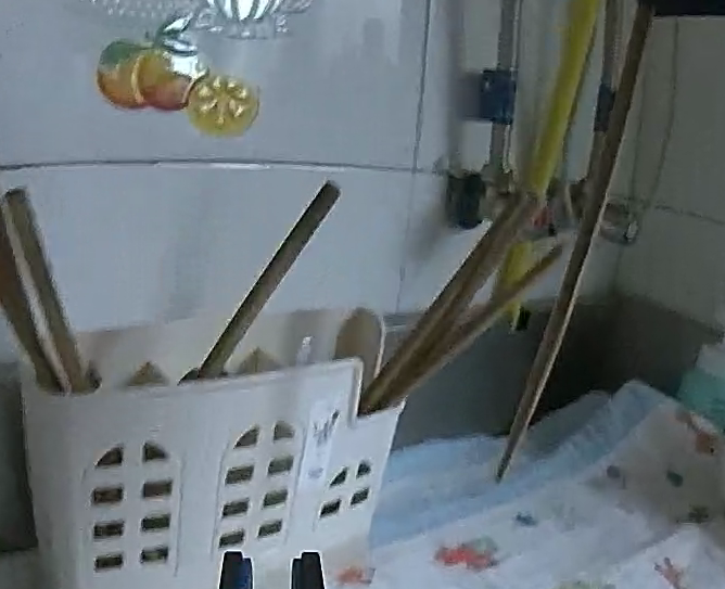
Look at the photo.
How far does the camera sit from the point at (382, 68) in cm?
Approx. 44.3 centimetres
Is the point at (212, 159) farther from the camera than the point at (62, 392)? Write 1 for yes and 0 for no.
1
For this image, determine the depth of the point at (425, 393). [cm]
Approx. 51.5 centimetres
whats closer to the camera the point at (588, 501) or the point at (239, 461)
The point at (239, 461)
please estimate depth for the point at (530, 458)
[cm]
Approx. 54.4 centimetres
